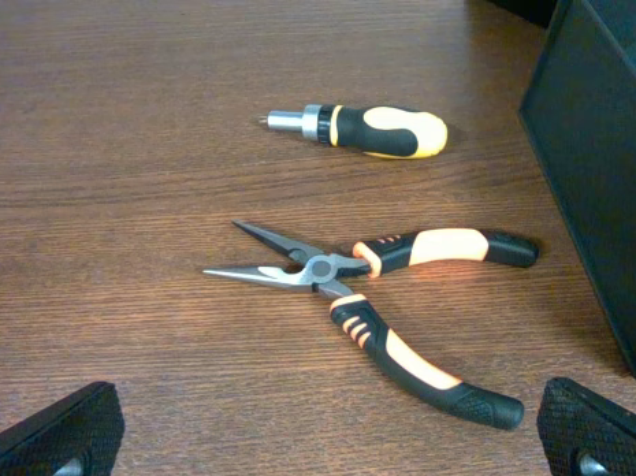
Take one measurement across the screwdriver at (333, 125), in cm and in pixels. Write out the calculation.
Physical size ~ 11.2 cm
Opposite edges: (267, 117), (446, 139)
Size in the image = sqrt((446 - 267)**2 + (139 - 117)**2) = 180 px
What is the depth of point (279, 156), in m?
0.280
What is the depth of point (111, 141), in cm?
29.2
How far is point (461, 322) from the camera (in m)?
0.215
